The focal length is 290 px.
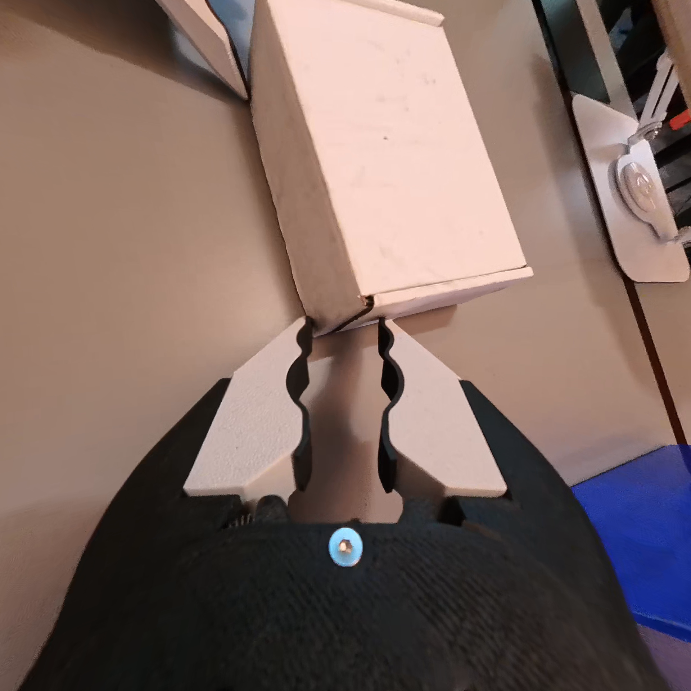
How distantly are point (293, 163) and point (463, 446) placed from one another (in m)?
0.136

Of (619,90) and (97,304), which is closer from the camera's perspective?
(97,304)

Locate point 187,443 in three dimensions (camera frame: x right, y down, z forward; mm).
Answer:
(-39, 24, 72)

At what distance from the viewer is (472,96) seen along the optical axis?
25.8 cm

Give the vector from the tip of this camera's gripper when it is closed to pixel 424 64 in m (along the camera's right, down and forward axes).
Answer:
(0.042, -0.135, 0.001)

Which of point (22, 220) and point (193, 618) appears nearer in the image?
point (193, 618)

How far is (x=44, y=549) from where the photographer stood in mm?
103

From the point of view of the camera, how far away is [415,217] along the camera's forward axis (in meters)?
0.131

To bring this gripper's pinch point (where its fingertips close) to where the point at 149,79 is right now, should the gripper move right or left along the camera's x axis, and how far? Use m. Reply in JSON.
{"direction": "left", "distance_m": 0.101}

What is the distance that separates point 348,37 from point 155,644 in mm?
211

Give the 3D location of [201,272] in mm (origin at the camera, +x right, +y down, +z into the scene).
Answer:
(-70, -35, 142)

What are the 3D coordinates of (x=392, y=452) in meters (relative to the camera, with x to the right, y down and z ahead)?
(0.011, 0.026, 0.071)

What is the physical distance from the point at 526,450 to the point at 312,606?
2.27 inches

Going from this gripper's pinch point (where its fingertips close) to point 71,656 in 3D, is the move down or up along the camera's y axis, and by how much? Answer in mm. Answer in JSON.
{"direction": "down", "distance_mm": 59}

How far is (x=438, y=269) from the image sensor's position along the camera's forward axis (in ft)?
0.427

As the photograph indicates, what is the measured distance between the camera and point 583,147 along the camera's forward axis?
0.323 m

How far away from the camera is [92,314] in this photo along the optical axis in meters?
0.122

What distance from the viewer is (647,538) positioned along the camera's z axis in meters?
0.133

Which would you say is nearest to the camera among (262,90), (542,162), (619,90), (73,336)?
(73,336)

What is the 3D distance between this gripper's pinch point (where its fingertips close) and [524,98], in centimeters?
32.6

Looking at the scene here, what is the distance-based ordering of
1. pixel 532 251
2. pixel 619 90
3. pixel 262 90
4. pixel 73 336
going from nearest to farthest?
pixel 73 336 → pixel 262 90 → pixel 532 251 → pixel 619 90

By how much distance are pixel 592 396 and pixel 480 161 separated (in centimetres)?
21.7

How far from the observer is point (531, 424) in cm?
21.1

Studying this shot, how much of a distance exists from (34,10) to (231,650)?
0.252 metres

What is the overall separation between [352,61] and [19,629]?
0.256 meters

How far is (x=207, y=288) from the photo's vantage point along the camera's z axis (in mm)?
142

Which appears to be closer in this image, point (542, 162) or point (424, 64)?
point (424, 64)
